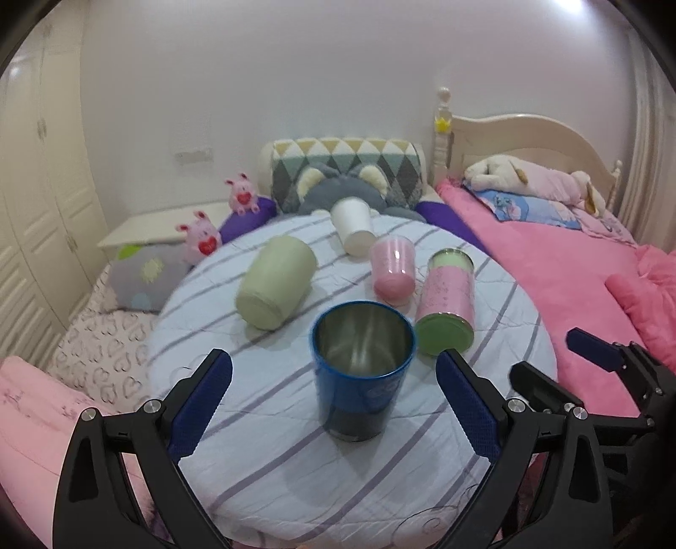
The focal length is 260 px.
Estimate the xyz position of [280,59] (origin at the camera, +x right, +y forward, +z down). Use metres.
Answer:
(-0.237, 0.860, -0.994)

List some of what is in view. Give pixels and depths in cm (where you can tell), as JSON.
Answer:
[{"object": "pale green cup", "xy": [276, 287], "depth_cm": 27.5}, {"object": "white cup", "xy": [352, 225], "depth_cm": 39.8}, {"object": "blue steel cup", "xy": [361, 371]}, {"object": "round striped table", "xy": [296, 477], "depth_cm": 16.0}, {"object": "grey plush", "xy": [341, 190], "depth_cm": 93.1}, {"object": "pink cup", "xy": [393, 270], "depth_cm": 30.3}]

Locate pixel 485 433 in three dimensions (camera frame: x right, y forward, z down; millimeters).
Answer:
(49, 62, 50)

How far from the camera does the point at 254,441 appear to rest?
0.184m

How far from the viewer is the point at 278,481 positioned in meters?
0.157

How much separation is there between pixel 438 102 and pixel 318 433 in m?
1.335

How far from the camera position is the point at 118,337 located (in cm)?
76.5

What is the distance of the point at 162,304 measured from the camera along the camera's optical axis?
34.33 inches

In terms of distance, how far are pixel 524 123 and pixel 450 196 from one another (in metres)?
0.679

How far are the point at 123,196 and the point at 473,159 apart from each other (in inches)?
83.01

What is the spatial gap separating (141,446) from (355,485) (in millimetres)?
174

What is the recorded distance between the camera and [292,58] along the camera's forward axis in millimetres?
859

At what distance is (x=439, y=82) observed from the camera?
89.4 cm

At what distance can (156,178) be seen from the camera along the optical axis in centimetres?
120.4

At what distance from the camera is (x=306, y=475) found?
0.162 metres

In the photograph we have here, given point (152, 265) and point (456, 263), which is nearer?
point (456, 263)

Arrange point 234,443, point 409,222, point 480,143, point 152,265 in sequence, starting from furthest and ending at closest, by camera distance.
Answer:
point 480,143
point 152,265
point 409,222
point 234,443

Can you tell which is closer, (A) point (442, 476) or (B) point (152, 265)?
(A) point (442, 476)
